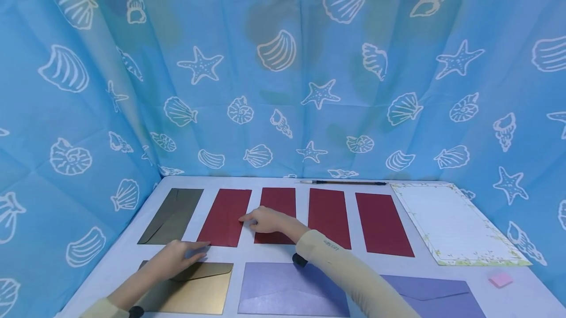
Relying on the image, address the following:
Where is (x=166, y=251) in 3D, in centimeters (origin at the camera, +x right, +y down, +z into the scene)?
(-23.4, 21.3, 45.8)

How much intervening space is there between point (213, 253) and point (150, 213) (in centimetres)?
24.7

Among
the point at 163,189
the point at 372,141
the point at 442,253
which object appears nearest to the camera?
the point at 442,253

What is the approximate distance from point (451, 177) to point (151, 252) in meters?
0.942

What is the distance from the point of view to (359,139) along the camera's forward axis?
652 mm

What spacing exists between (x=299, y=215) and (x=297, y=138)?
25.0cm

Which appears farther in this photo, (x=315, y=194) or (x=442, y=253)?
(x=315, y=194)

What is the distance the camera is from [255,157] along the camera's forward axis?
72.3 cm

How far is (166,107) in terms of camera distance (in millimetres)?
604

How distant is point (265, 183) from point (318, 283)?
1.214ft

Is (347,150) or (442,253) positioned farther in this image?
(347,150)

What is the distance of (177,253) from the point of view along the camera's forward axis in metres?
0.460

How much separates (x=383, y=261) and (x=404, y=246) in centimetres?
7.7

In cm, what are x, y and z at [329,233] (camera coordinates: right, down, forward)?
(13.5, 21.7, 57.8)

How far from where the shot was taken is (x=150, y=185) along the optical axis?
701 mm

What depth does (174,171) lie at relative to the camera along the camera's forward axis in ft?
2.549

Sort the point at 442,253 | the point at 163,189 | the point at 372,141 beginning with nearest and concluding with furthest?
1. the point at 442,253
2. the point at 372,141
3. the point at 163,189

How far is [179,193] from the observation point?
711 millimetres

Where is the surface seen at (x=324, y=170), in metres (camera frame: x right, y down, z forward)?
(0.159, 0.042, 0.745)

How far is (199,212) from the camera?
646 millimetres

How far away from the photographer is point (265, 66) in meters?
0.531

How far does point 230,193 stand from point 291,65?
0.456 meters

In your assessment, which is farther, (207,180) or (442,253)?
(207,180)
